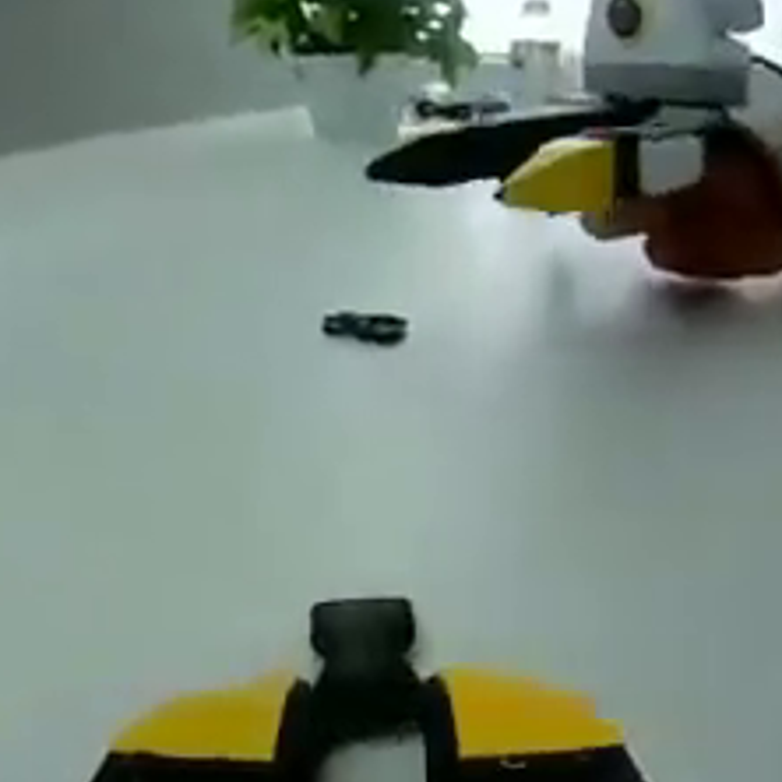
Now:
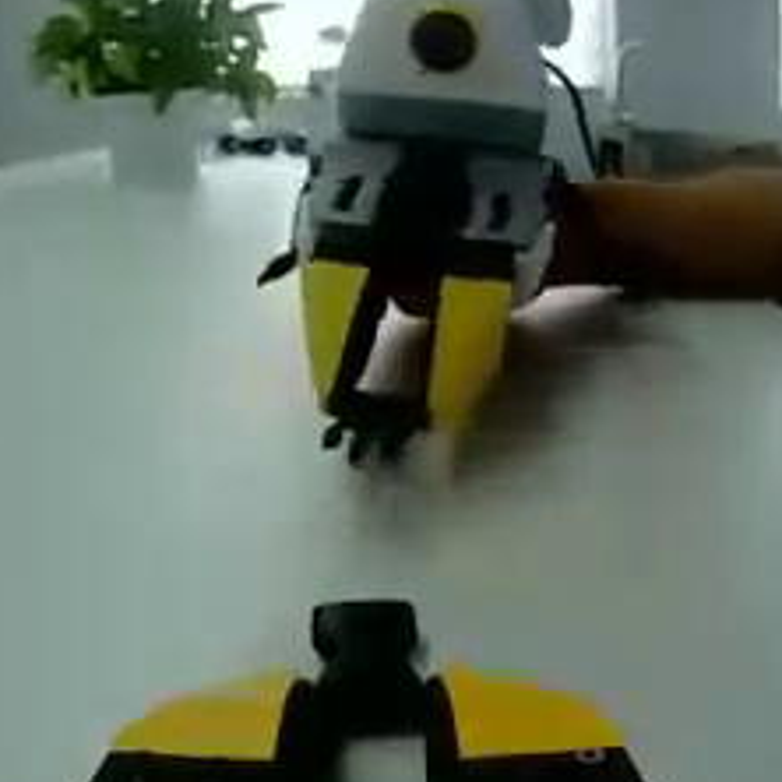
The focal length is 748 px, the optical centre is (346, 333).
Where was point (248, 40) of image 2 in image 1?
[450, 7]
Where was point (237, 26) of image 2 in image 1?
out of view
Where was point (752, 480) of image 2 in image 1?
out of view
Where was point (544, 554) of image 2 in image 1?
[771, 529]
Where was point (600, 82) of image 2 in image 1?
out of view
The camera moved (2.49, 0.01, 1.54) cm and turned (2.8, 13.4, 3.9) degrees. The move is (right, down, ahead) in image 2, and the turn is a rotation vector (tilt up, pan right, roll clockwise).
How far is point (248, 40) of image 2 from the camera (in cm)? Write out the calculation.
Match in image 1: (450, 7)
Lens distortion: too large to triangulate
Depth ≈ 105.3 cm
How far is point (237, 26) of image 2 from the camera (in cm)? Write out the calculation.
Match in image 1: out of view, so can't triangulate
Depth ≈ 104.1 cm
